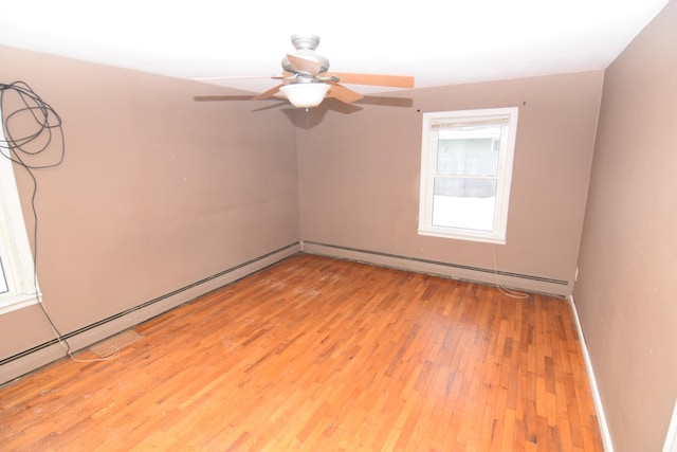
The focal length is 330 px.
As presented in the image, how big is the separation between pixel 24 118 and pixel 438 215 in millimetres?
4124

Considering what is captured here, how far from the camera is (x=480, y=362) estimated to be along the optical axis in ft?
8.64

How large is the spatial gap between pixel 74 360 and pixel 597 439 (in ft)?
12.2

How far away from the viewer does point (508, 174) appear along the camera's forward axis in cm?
374

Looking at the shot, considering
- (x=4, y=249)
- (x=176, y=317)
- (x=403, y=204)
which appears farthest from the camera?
(x=403, y=204)

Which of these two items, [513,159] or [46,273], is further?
[513,159]

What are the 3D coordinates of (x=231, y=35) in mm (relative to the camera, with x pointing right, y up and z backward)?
(-699, 1240, -2164)

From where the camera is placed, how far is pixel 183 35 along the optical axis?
2.15 metres

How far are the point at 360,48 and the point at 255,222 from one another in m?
2.71

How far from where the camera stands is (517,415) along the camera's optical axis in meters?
2.10

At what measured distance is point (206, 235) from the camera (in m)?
3.81

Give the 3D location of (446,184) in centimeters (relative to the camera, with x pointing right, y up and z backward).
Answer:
(138, 52, -421)

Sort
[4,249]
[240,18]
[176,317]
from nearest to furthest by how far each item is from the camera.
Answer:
[240,18] < [4,249] < [176,317]

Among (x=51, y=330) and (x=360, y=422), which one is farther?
(x=51, y=330)

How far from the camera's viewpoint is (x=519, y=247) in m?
3.84

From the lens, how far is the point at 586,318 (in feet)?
9.16

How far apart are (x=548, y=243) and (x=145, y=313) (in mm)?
4293

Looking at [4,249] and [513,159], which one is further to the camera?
[513,159]

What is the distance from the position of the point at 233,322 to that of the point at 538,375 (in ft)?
8.70

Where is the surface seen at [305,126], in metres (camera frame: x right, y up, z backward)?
(-0.50, 1.48, -4.94)

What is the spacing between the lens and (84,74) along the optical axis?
8.65ft

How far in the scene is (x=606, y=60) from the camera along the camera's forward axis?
9.32 ft

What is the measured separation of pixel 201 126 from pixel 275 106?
1240 millimetres
